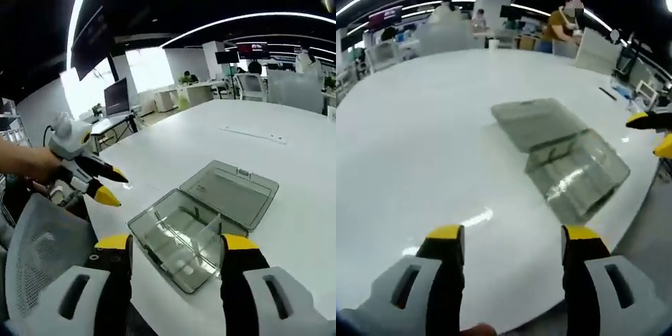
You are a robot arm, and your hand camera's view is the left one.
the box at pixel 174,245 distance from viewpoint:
22.8 centimetres
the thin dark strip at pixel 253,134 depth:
47.3 centimetres
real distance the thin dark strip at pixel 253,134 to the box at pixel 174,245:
47.0 centimetres
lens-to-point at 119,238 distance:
9.6 centimetres
